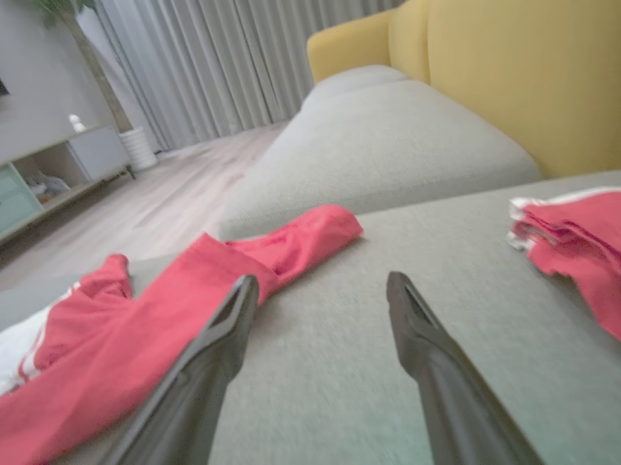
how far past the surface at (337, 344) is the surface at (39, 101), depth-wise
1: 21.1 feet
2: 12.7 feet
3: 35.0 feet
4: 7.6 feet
4

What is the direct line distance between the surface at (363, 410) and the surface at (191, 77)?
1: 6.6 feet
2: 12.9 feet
2

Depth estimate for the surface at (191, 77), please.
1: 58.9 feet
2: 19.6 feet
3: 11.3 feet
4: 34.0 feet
3

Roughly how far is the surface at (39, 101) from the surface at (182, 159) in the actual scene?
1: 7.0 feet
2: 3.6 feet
2

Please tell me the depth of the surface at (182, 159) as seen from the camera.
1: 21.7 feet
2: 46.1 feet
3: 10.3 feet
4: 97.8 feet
3

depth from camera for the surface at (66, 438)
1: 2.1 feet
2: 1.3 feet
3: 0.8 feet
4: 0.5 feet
4

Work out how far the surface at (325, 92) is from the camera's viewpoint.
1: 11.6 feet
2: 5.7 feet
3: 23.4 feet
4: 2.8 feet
2

